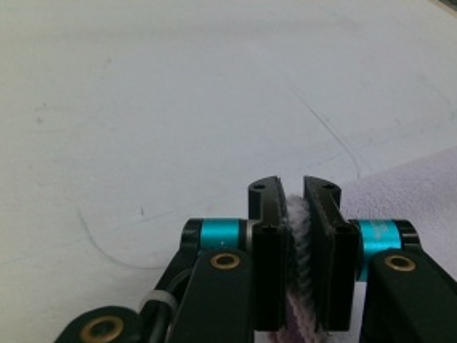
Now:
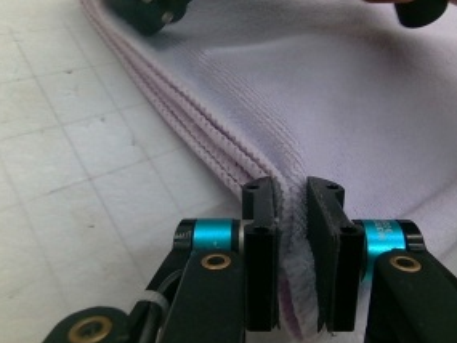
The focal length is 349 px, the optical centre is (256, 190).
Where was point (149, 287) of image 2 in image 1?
on the gripper
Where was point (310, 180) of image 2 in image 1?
moved
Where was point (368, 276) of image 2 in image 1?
on the gripper
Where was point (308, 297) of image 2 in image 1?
moved
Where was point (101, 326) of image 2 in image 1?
on the gripper
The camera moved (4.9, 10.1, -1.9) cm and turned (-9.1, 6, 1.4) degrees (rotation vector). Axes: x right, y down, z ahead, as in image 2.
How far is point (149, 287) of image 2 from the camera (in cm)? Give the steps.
In image 1: it moves with the camera, so can't triangulate
Depth by eye ≈ 6.9 cm
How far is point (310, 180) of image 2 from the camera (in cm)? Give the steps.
In image 1: it moved, so can't triangulate
Depth by eye ≈ 10.6 cm
